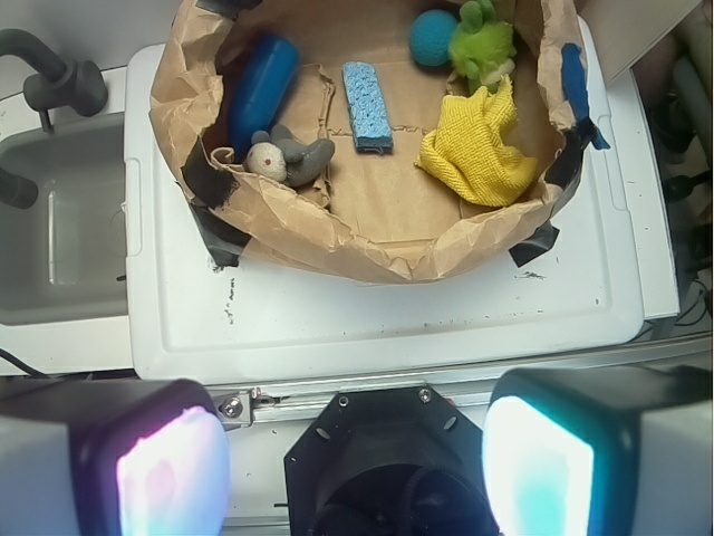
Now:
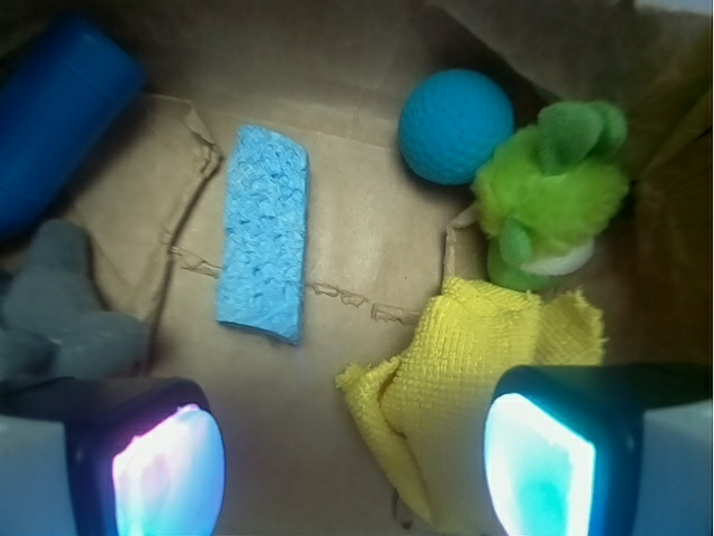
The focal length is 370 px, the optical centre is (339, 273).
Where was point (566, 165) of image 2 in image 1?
[476, 27]
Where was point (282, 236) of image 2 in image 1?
[374, 100]
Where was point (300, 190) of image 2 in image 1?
[375, 81]
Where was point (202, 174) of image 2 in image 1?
[329, 94]
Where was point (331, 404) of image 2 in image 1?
[416, 176]
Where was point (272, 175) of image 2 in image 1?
[362, 78]
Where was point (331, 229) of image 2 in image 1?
[392, 102]
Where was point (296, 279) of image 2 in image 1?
[384, 115]
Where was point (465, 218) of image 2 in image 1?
[452, 76]
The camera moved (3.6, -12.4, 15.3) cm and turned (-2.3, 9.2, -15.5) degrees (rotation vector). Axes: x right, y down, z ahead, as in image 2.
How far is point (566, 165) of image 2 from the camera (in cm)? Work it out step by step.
Match in image 1: (476, 27)
Lens distortion: too large to triangulate
Depth ≈ 9.8 cm
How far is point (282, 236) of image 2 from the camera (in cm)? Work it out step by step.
Match in image 1: (374, 100)
Lens distortion: small
Corrected for the turn = (374, 100) rotated by (2.3, -9.2, 15.5) degrees = (363, 92)
Parallax in y = 92 − 236 = -144 px
Pixels from centre = 92 − 273 = -181 px
Depth = (focal length × move down − pixels from centre × move ahead) ÷ parallax = (370 × (-12.4) − (-181) × 15.3) ÷ (-144) = (-4588 − (-2769.3)) ÷ (-144) = -1818.7 ÷ (-144) = 12.6 cm
